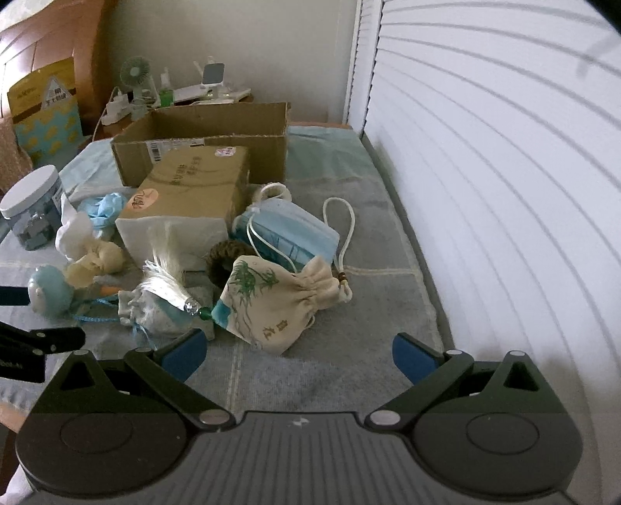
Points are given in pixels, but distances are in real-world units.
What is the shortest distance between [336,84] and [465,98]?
33.09 inches

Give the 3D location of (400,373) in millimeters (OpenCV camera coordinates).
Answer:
(66, 73, 183)

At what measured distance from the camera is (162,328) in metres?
0.18

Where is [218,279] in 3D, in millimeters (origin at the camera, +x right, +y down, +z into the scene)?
(-64, 9, 209)

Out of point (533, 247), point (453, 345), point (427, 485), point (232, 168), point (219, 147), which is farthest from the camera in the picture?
point (219, 147)

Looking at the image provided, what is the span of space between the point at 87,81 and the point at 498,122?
107.3cm

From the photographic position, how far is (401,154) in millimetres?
337

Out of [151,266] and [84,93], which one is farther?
[84,93]

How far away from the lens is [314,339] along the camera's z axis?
200 millimetres

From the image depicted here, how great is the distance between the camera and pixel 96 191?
32.7 cm

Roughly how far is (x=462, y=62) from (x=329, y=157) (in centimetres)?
23.8

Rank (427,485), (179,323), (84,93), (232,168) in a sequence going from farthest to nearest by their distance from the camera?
1. (84,93)
2. (232,168)
3. (179,323)
4. (427,485)

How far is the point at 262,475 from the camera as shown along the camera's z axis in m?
0.04

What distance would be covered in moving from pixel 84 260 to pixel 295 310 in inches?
7.42

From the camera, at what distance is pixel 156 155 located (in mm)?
295

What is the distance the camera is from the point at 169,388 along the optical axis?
65 mm

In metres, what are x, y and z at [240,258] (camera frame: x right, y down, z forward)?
(-0.040, -0.006, 0.180)

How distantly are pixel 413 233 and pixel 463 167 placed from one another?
11.1 centimetres

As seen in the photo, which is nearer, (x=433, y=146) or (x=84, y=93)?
(x=433, y=146)

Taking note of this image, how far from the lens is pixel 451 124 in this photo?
0.21 meters

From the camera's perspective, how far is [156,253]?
0.21 meters

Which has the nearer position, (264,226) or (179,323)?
(179,323)

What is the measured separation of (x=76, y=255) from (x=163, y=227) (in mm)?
107
